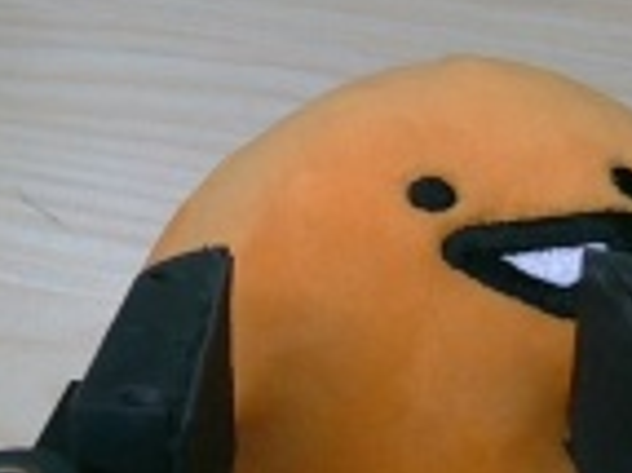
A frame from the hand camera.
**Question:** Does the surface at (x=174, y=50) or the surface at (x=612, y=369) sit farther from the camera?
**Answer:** surface at (x=174, y=50)

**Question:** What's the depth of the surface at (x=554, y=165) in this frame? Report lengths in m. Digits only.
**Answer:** 0.115

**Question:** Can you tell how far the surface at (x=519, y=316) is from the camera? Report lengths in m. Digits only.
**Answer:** 0.098

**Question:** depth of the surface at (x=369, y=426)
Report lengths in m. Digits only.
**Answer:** 0.094

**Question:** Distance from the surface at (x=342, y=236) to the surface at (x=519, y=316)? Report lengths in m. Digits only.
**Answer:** 0.022

